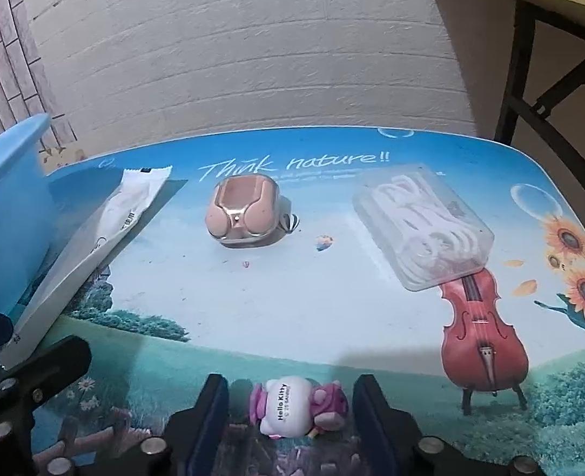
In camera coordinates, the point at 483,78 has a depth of sixty centimetres.
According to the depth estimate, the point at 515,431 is ten centimetres from the camera.
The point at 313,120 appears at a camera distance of seventy-four centimetres.
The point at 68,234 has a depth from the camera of twenty-three centimetres.
